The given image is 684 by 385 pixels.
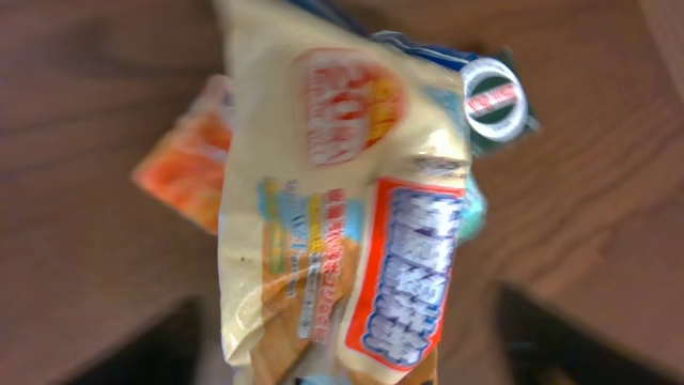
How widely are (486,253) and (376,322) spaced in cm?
13.2

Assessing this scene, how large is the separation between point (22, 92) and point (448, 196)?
0.220 meters

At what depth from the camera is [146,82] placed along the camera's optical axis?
199 mm

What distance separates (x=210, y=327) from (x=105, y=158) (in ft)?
0.359

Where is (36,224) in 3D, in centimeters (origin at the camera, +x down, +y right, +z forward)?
(1.7, -15.5, 17.6)

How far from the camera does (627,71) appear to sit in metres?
0.317

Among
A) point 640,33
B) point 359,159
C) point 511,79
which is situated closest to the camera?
point 359,159

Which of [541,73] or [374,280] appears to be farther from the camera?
[541,73]

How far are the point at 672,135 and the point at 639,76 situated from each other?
2.52 inches

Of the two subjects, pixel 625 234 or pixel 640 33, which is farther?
pixel 640 33

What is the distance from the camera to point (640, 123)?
1.027 ft

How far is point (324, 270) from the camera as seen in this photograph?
0.147 meters

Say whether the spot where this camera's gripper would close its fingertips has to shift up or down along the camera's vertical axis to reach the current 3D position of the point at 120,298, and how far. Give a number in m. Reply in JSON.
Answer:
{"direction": "down", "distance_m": 0.022}

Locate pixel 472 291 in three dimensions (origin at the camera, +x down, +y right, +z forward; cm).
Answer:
(7.0, 9.4, 24.2)

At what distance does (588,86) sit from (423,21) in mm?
164

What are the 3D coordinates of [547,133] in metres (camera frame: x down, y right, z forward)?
(-0.047, 0.170, 0.280)

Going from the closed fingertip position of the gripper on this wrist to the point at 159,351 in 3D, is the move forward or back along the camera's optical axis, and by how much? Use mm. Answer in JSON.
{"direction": "back", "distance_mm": 26}

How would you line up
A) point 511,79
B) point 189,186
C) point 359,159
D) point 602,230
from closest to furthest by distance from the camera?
1. point 359,159
2. point 189,186
3. point 511,79
4. point 602,230

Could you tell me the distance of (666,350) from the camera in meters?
0.287

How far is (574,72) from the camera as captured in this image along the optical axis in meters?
0.298

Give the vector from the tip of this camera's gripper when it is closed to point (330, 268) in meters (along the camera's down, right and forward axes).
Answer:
(-0.002, -0.003, 0.053)

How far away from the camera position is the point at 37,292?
0.172 meters

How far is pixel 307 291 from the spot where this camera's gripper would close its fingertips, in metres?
0.058

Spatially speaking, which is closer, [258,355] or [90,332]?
[258,355]

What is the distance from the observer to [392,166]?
12.8cm

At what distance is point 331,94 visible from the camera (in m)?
0.128

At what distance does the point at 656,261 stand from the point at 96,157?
429mm
